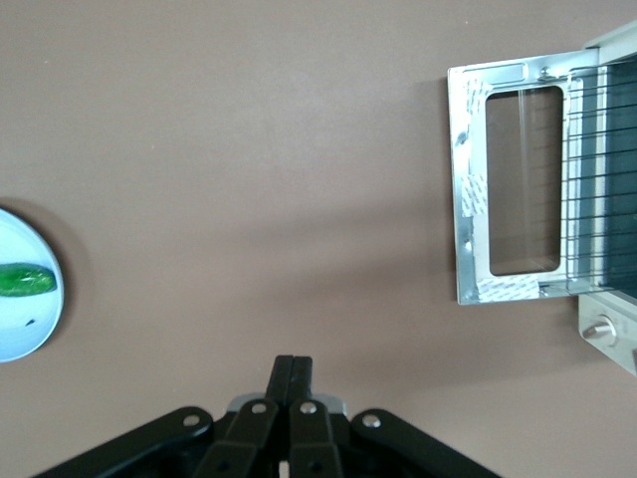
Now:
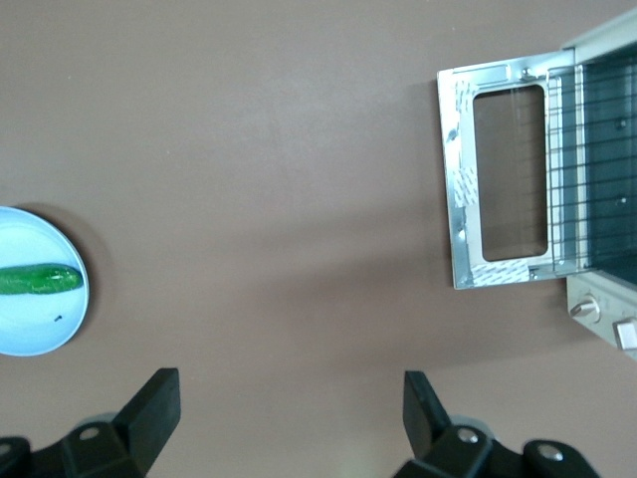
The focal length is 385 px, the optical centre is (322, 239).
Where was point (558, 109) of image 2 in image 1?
[578, 113]
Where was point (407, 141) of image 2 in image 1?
[412, 144]
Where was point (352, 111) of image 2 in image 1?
[354, 108]
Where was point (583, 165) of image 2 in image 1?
[602, 176]
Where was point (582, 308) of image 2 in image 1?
[597, 330]
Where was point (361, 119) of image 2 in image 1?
[363, 118]
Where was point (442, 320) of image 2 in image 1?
[443, 336]
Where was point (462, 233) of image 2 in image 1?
[468, 245]
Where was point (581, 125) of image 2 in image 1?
[602, 132]
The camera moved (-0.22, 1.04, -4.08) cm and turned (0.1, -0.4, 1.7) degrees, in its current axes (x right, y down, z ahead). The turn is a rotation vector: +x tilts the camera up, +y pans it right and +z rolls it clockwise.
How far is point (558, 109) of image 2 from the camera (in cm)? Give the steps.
Same point in image 1: (578, 113)
Lens distortion: small
With the camera's turn undone = (578, 113) rotated by (-0.1, 0.4, -1.7) degrees = (578, 106)
Disparity in x = 578 − 558 = 20 px
Pixels from centre = 578 − 322 = 256 px
Depth = (focal length × move right − pixels from centre × move ahead) / disparity = (385 × (-0.22) − 256 × (-4.08)) / 20 = (-84.7 − (-1044.48)) / 20 = 959.78 / 20 = 48.0 cm
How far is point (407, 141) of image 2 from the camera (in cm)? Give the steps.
Same point in image 1: (412, 144)
Lens distortion: small
With the camera's turn undone = (412, 144) rotated by (-0.1, 0.4, -1.7) degrees = (412, 142)
Disparity in x = 412 − 407 = 5 px, too small to triangulate
Depth ≈ 52.8 cm
